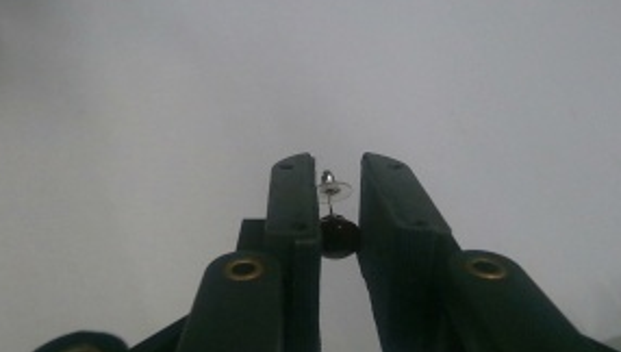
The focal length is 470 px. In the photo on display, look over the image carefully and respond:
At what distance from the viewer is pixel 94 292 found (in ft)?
0.668

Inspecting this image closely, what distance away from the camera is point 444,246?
0.074 metres

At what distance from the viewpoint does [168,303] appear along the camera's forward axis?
208 millimetres

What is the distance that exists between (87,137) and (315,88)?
125 millimetres

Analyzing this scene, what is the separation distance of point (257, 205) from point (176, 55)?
0.325 feet

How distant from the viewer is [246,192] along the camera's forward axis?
23.6cm

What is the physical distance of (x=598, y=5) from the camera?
1.106 ft

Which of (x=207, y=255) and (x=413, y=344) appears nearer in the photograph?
(x=413, y=344)

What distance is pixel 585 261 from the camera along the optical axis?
0.254m

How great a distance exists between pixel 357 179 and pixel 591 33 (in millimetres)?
206

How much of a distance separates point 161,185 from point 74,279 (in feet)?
0.188

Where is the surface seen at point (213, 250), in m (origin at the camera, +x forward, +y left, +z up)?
(0.221, 0.046, -0.035)

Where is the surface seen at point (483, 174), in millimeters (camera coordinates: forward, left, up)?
(265, -95, 1)

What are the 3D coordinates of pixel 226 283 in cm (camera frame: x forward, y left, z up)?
(6.5, 1.2, -1.5)

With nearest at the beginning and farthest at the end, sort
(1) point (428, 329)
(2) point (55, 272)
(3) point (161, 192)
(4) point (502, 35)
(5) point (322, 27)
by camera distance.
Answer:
(1) point (428, 329), (2) point (55, 272), (3) point (161, 192), (5) point (322, 27), (4) point (502, 35)

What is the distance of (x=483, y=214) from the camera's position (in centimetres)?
25.5

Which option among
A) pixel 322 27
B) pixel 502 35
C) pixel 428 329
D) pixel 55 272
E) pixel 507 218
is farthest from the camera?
pixel 502 35

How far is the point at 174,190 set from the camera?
22.9 centimetres

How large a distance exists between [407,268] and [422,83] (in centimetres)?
22.5

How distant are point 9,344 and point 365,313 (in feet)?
0.506

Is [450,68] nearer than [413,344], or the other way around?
[413,344]

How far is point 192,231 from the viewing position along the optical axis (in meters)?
0.223

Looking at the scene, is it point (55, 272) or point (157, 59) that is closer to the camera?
point (55, 272)
